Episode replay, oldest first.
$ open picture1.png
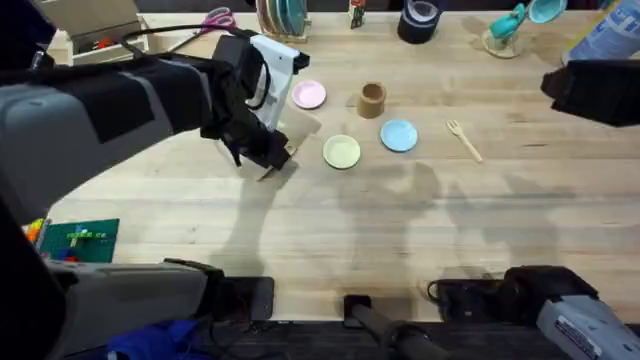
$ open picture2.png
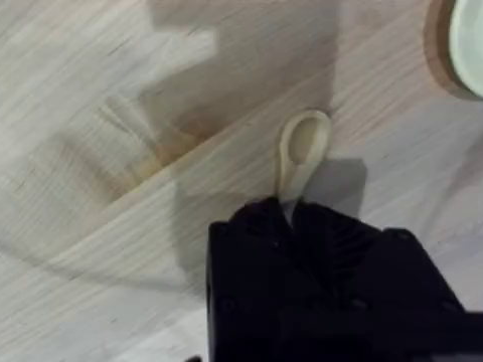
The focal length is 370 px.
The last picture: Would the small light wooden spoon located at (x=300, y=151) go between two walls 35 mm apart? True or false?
true
